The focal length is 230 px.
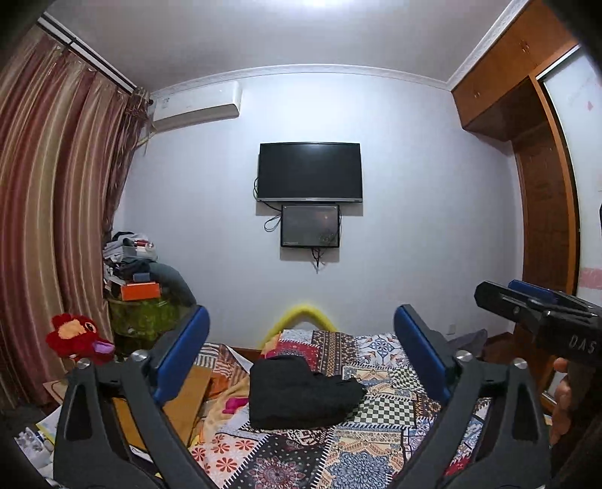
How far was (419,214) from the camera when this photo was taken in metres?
1.575

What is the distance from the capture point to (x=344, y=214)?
5.246ft

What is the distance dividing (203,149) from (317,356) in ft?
5.484

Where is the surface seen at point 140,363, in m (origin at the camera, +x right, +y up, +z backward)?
(-0.061, -0.045, -0.062)

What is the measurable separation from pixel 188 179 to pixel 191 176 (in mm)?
30

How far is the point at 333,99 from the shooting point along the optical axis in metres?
1.588

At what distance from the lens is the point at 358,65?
154.3 cm

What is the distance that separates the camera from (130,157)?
1574 mm

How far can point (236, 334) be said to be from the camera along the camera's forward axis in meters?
1.639

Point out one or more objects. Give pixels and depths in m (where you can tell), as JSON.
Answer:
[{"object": "cluttered green stand", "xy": [146, 304], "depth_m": 1.222}, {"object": "black garment", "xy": [301, 395], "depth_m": 0.483}, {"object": "wooden wardrobe", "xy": [541, 225]}, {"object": "red plush toy", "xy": [77, 338]}, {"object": "TV", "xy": [310, 171], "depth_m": 1.538}, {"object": "patchwork bedspread", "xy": [338, 451]}]

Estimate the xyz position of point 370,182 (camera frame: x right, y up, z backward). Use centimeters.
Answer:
(50.2, 43.1, -158.7)

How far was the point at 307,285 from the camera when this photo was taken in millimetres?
1617

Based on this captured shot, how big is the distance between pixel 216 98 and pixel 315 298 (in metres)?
1.725

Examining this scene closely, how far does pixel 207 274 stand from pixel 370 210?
129.2cm

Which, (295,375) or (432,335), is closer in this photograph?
(432,335)

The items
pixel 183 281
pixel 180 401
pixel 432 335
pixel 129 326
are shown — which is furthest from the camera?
pixel 183 281

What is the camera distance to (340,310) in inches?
63.39

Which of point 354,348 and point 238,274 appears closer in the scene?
point 354,348
